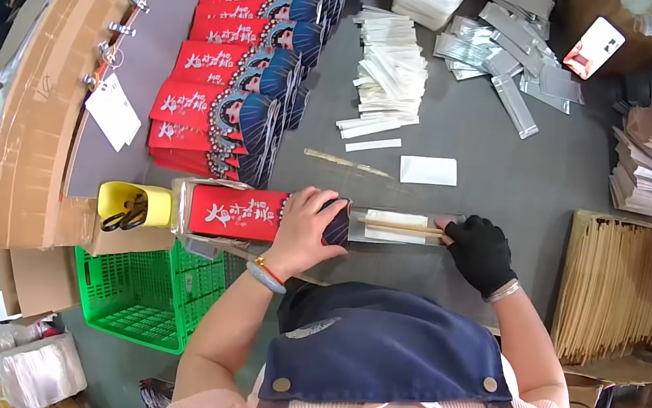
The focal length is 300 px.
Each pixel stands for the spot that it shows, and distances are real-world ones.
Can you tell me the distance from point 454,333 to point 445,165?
11.02 inches

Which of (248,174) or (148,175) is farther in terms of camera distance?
(148,175)

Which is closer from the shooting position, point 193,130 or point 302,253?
point 302,253

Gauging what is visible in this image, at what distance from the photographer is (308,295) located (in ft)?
1.546

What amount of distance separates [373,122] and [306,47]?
0.174m

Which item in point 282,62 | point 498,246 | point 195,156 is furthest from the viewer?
point 195,156

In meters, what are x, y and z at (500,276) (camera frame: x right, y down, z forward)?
(0.238, 0.098, 0.347)

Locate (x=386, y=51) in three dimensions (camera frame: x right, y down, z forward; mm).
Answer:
(95, -256, 441)

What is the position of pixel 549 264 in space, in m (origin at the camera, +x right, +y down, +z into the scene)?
(0.390, 0.101, 0.403)

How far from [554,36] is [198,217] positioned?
2.522 feet

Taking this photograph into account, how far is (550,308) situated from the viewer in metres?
0.398

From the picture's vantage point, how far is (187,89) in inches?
18.96

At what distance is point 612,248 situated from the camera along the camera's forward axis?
0.323 meters

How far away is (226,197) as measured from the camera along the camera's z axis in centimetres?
49.4

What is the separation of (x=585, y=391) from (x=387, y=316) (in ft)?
1.863

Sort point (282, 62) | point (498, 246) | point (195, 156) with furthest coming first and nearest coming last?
point (195, 156) > point (282, 62) > point (498, 246)

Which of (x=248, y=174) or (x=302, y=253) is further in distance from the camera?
(x=248, y=174)

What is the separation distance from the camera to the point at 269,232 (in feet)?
1.585

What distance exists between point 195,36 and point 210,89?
0.496 feet

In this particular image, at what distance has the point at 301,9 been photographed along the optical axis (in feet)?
1.410

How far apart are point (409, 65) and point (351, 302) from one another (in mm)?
381

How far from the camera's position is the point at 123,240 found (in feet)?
1.793

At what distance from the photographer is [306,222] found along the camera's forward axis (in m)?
0.409
